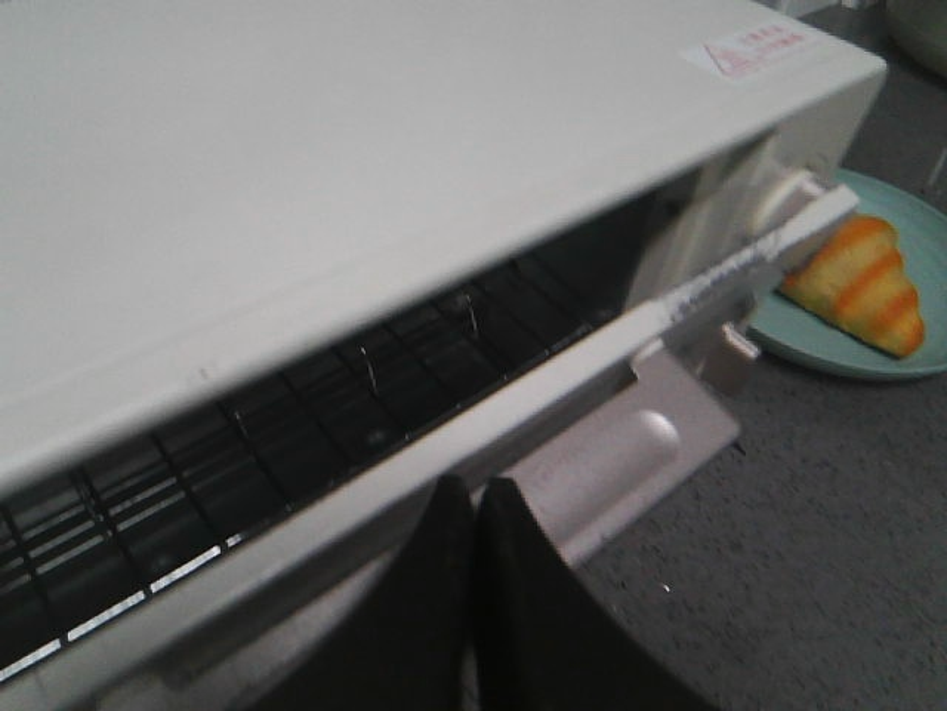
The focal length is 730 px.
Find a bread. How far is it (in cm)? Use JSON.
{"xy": [853, 285], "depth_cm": 41.8}
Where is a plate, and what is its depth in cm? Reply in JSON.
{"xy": [793, 334], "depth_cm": 42.3}
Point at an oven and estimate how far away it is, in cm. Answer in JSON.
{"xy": [336, 252], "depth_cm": 14.6}
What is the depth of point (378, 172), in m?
0.165
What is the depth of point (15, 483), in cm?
11.0
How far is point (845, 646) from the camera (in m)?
0.305
